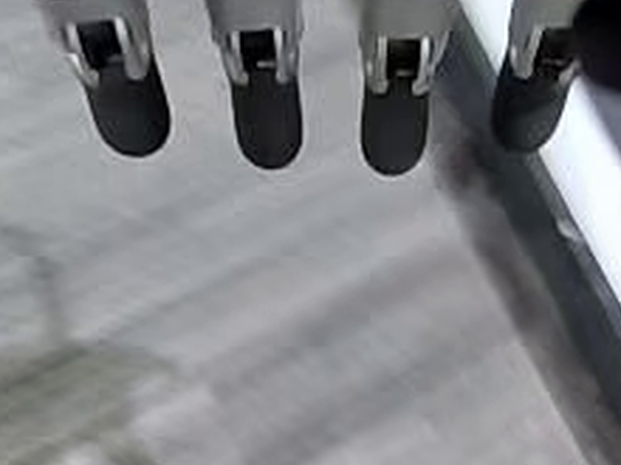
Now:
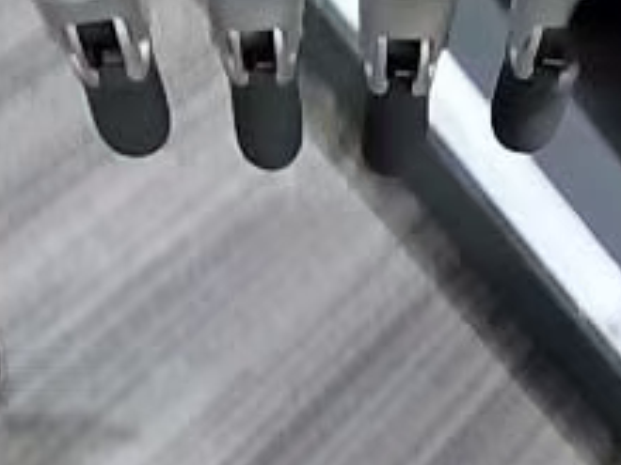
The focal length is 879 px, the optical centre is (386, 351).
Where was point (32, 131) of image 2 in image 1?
[339, 402]
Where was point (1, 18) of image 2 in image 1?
[339, 290]
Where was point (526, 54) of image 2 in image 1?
on the gripper
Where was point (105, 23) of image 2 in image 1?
on the gripper
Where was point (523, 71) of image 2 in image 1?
on the gripper
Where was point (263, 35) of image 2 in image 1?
on the gripper
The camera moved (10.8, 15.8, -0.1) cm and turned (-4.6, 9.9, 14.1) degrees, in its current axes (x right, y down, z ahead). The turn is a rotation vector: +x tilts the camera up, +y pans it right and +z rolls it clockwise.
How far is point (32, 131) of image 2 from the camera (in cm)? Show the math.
In image 1: (339, 402)
Lens distortion: small
Without the rotation = (339, 402) rotated by (4.6, -9.9, -14.1) degrees = (191, 361)
Parallax in y = 361 − 131 = 230 px
Pixels from centre = 361 − 351 = 10 px
Depth = (focal length × move down − pixels from centre × move ahead) ÷ parallax = (879 × 15.8 − 10 × (-0.1)) ÷ 230 = (13888.2 − (-1)) ÷ 230 = 13889.2 ÷ 230 = 60.4 cm
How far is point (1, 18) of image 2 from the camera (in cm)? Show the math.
In image 1: (339, 290)
Lens distortion: small
Without the rotation = (339, 290) rotated by (4.6, -9.9, -14.1) degrees = (161, 249)
Parallax in y = 249 − 18 = 231 px
Pixels from centre = 249 − 351 = -102 px
Depth = (focal length × move down − pixels from centre × move ahead) ÷ parallax = (879 × 15.8 − (-102) × (-0.1)) ÷ 231 = (13888.2 − 10.2) ÷ 231 = 13878 ÷ 231 = 60.1 cm
